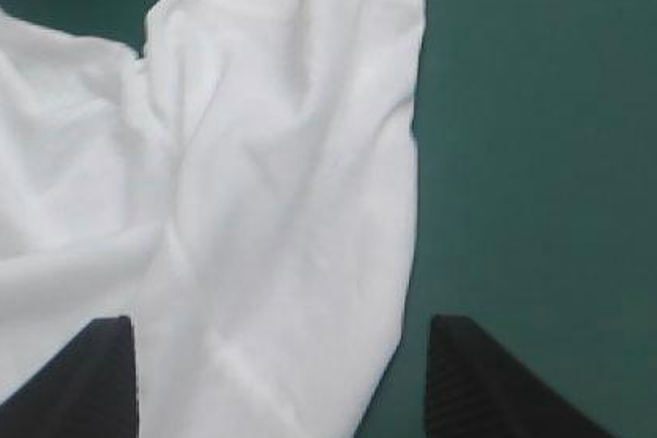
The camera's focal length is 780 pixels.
How far is the T-shirt at <285, 141> from where the fingertips are? Answer in cm. 19.6 cm
